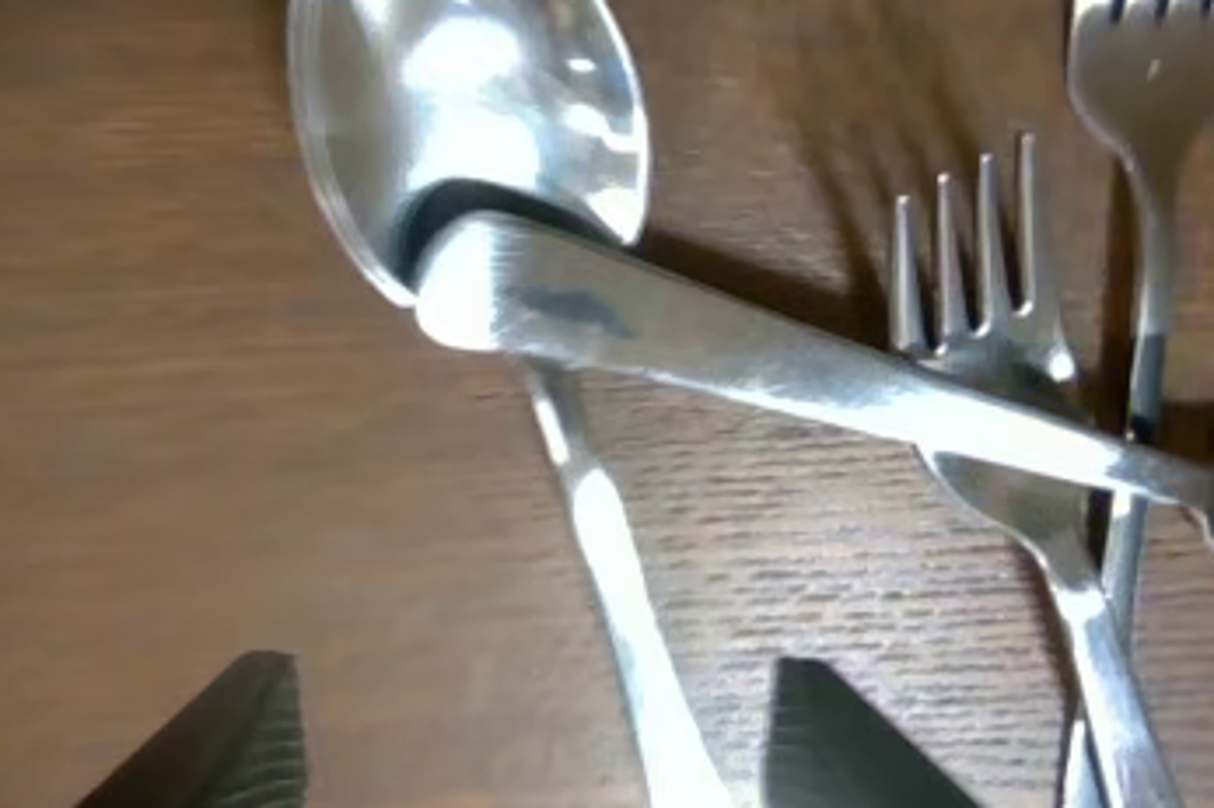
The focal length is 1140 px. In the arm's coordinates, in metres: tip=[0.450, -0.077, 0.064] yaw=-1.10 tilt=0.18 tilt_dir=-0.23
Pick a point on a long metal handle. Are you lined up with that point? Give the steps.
Long metal handle: pixel (537, 295)
Where the gripper would land: (467, 395)
Gap right in the picture ≈ 0.009 m
Gap up in the picture ≈ 0.018 m
Picture right, in the arm's axes = (cos(yaw), sin(yaw)) = (cos(-1.10), sin(-1.10)) = (0.454, -0.891)
Picture up, in the arm's axes = (-sin(yaw), cos(yaw)) = (0.891, 0.454)
Move = gap right * picture right + gap up * picture up = 0.009 * (0.454, -0.891) + 0.018 * (0.891, 0.454) = (0.020, 0.000) m
New position = tip + move = (0.450, -0.077) + (0.020, 0.000) = (0.470, -0.077) m
Distance to move = sqrt(0.020^2 + 0.000^2) = 0.02000 m
Lined up (within 0.02 m)? 0.02000 >= 0.02, so no
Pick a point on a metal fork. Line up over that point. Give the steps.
Metal fork: pixel (1156, 33)
Where the gripper would land: (467, 395)
Gap right in the picture ≈ 0.094 m
Gap up in the picture ≈ 0.051 m
Picture right, in the arm's axes = (cos(yaw), sin(yaw)) = (cos(-1.10), sin(-1.10)) = (0.454, -0.891)
Picture up, in the arm's axes = (-sin(yaw), cos(yaw)) = (0.891, 0.454)
Move = gap right * picture right + gap up * picture up = 0.094 * (0.454, -0.891) + 0.051 * (0.891, 0.454) = (0.088, -0.061) m
New position = tip + move = (0.450, -0.077) + (0.088, -0.061) = (0.538, -0.138) m
Distance to move = sqrt(0.088^2 + (-0.061)^2) = 0.107 m
Lined up before the move (within 0.02 m)? 0.107 >= 0.02, so no
